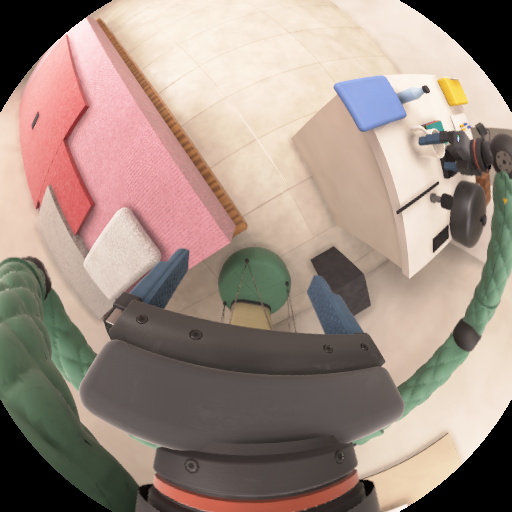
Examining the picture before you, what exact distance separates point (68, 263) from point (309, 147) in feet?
5.48

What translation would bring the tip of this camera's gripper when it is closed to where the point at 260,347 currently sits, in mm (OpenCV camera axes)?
(5, 17, -97)

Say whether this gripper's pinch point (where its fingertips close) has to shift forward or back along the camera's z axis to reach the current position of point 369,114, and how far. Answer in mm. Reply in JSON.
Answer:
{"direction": "forward", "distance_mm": 125}

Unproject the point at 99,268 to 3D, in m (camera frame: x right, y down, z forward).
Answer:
(-0.852, 0.068, 0.695)

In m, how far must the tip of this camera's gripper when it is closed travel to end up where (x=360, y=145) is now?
0.58

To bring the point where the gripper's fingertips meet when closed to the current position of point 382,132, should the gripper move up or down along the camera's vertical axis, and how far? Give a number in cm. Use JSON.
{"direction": "up", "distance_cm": 35.9}

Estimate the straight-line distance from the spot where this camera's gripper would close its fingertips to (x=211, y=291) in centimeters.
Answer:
136.2

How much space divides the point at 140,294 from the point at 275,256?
3.740 feet

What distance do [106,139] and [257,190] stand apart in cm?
97.7

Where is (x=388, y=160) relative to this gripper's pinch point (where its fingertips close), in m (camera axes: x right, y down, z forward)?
(0.379, -0.285, 0.197)

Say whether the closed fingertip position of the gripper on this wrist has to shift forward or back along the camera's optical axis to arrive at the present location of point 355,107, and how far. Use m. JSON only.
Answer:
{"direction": "forward", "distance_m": 0.121}

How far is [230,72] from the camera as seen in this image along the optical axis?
743mm

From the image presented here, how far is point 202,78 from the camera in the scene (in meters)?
0.75

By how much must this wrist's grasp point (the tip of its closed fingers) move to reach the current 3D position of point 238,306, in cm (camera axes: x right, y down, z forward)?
(-11.2, 32.0, 98.2)

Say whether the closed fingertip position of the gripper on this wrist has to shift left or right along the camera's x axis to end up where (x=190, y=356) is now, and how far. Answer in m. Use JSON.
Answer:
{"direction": "left", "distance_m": 0.016}

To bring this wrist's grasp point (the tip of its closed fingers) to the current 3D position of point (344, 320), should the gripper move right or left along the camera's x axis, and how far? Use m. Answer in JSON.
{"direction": "right", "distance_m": 0.061}

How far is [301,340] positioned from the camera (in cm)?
6.2

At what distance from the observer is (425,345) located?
60.9cm

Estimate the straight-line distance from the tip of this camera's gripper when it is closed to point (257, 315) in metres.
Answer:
1.00

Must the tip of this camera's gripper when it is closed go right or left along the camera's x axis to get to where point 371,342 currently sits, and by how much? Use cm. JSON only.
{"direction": "right", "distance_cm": 5.9}
